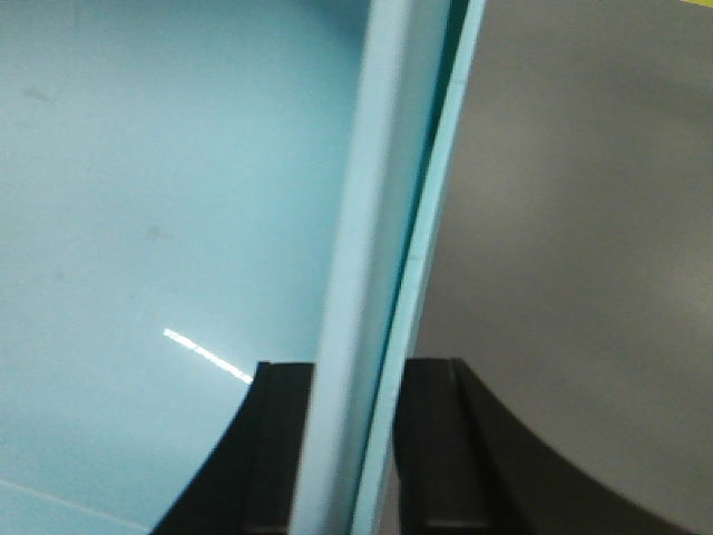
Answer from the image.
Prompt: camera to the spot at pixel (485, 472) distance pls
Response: Approximately 7.9 cm.

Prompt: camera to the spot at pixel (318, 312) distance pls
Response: Approximately 20.8 cm.

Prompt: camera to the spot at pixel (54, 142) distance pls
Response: Approximately 20.4 cm.

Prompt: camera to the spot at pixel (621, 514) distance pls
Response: Approximately 6.6 cm.

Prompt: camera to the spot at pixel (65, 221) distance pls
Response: Approximately 20.3 cm.

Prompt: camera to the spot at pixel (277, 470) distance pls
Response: Approximately 8.0 cm.

